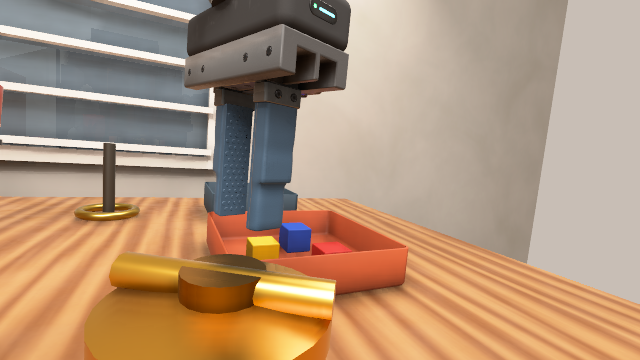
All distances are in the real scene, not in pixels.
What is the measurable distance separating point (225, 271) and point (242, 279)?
0.01 metres

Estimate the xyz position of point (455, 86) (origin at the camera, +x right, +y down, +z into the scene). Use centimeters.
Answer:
(59.7, -41.2, 134.7)

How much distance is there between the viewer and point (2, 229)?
467mm

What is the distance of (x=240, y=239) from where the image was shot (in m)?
0.50

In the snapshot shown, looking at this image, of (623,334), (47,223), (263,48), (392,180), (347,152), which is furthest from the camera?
(392,180)

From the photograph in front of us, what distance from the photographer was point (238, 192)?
213mm

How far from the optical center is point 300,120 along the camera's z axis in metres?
1.06

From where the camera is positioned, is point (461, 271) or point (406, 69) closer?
point (461, 271)

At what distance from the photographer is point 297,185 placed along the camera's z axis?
1083 mm

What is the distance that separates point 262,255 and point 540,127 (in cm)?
182.4

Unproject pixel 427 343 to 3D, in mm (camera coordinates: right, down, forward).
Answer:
(95, 144, 270)

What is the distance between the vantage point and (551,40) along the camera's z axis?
1.59m

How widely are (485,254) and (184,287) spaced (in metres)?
0.56

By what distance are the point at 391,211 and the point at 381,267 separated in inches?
37.23

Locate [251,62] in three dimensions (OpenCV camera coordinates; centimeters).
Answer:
(-3.4, -5.9, 15.4)

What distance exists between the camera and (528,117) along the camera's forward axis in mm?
1594

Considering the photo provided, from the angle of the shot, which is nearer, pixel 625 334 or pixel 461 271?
pixel 625 334

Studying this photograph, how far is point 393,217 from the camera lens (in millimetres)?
805

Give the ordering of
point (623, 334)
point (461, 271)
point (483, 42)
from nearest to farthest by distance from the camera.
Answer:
point (623, 334) → point (461, 271) → point (483, 42)

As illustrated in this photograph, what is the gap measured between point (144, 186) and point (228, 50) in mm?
847

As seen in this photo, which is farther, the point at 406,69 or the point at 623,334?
the point at 406,69

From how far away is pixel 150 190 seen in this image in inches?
34.92

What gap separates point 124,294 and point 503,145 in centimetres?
174.4
